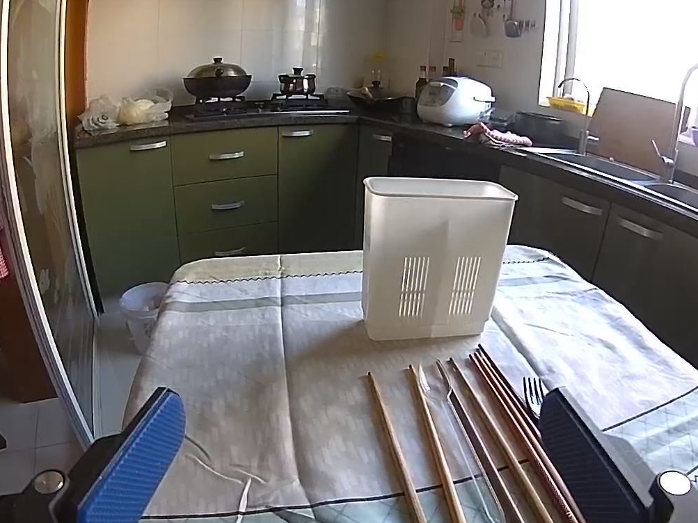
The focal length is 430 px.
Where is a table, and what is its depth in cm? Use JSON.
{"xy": [252, 346], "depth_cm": 42.1}
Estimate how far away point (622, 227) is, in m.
0.91
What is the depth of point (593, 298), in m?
0.54
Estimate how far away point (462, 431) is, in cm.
32.7
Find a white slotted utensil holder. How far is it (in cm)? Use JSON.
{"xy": [436, 256], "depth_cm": 40.2}
